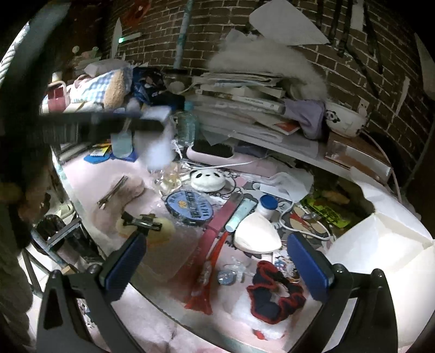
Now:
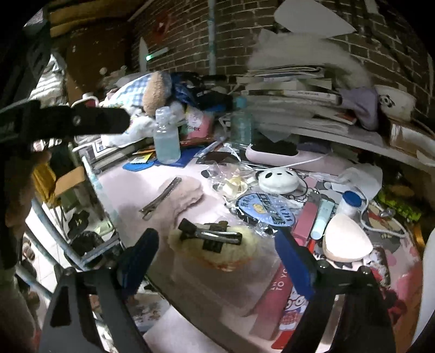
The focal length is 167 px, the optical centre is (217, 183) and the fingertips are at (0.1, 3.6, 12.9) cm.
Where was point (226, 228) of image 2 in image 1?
[153, 219]
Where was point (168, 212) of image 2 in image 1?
[117, 203]
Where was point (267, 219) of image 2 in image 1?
[186, 213]
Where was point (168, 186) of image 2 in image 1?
[118, 183]
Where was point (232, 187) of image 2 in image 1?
[168, 184]
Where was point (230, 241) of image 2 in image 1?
[153, 228]
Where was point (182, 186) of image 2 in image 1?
[128, 183]
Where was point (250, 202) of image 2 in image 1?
[177, 198]
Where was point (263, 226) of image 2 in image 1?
[182, 218]
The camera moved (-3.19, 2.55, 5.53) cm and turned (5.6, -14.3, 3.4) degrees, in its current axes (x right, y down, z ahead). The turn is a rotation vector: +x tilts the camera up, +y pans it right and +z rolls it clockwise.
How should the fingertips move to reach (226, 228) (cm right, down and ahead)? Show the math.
In image 1: (153, 219)
Lens distortion: too large to triangulate
Depth by eye ≈ 12.8 cm
Right of the camera = (x − centre x) × depth / focal length = (226 − 217) × 12.8 / 167 = 0.7 cm
Down from the camera = (y − centre y) × depth / focal length = (228 − 183) × 12.8 / 167 = 3.4 cm
From the fingertips = (right, down, depth) − fingertips = (0.7, 3.4, 12.8) − (0.1, 3.6, 12.9) = (0.6, -0.2, -0.1) cm
Would the fingertips close on that exact spot? yes
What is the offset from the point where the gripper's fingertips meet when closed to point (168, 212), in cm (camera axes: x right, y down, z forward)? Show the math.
In image 1: (117, 203)
Lens distortion: too large to triangulate
Depth by eye ≈ 16.6 cm
Right of the camera ≈ -5.1 cm
Down from the camera ≈ 3.0 cm
From the fingertips = (right, down, depth) − fingertips = (-5.1, 3.0, 16.6) − (0.1, 3.6, 12.9) = (-5.2, -0.6, 3.7) cm
Would the fingertips close on that exact spot? no
